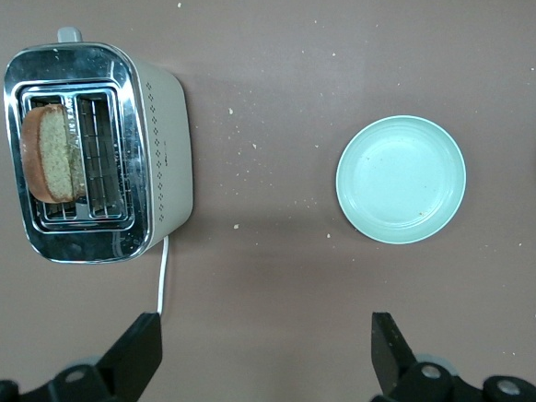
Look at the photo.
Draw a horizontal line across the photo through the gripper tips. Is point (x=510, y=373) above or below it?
Below.

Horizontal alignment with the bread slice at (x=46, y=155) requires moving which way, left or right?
Left.

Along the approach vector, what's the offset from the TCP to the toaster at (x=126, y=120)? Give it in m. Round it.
0.23 meters.

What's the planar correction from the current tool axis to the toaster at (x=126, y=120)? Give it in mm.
Left by 168 millimeters, then up by 112 millimeters.

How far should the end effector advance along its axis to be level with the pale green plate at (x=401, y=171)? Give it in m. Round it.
0.40 meters.

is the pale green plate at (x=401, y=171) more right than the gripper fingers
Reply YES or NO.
YES.

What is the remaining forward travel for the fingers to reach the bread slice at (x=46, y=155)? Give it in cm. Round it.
20 centimeters.

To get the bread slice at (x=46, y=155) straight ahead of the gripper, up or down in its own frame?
Up.

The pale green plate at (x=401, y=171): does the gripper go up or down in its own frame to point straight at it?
Up.

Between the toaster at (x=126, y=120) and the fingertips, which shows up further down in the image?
The fingertips.

